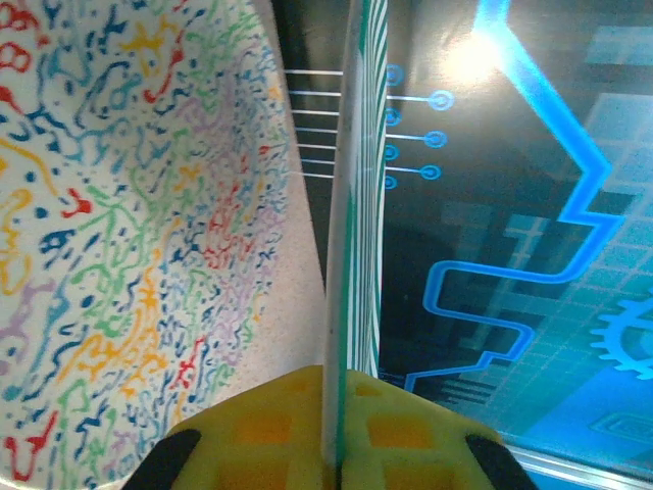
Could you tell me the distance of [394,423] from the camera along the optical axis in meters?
0.071

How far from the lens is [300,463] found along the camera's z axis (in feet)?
0.181

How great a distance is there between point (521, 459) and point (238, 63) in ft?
3.376

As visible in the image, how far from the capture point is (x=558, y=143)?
305 mm

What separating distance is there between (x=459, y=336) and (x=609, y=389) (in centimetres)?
24.7

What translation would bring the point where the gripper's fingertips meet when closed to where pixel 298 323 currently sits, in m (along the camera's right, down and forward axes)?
(-0.035, 0.060, 0.383)

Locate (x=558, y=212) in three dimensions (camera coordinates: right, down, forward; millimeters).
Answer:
(211, -29, 359)

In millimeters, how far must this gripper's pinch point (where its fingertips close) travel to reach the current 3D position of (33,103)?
124

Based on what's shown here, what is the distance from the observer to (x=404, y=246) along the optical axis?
1.492 ft

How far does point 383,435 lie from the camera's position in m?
0.071

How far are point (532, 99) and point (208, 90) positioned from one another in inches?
8.82

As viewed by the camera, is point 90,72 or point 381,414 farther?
point 90,72

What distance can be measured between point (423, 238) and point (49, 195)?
1.190ft

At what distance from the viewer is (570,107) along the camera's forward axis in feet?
0.921

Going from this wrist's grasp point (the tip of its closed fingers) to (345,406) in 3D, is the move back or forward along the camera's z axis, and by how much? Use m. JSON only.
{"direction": "back", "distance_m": 0.022}

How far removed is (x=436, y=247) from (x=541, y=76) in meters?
0.211

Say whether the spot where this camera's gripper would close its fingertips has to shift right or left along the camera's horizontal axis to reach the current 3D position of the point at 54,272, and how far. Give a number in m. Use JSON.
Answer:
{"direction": "left", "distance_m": 0.098}

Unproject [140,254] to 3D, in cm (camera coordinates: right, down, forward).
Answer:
(-8.5, 0.5, 18.1)

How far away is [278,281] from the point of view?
38.4 centimetres

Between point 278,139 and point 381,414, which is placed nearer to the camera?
point 381,414

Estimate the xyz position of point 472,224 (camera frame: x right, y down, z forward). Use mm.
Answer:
(147, -20, 399)

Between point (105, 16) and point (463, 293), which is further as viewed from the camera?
point (463, 293)

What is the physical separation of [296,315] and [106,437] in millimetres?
292

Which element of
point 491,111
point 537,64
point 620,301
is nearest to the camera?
point 537,64

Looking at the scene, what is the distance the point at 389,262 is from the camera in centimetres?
48.7

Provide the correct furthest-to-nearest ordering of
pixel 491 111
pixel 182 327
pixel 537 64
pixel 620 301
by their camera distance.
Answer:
pixel 620 301
pixel 491 111
pixel 537 64
pixel 182 327

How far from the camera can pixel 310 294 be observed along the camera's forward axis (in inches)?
19.99
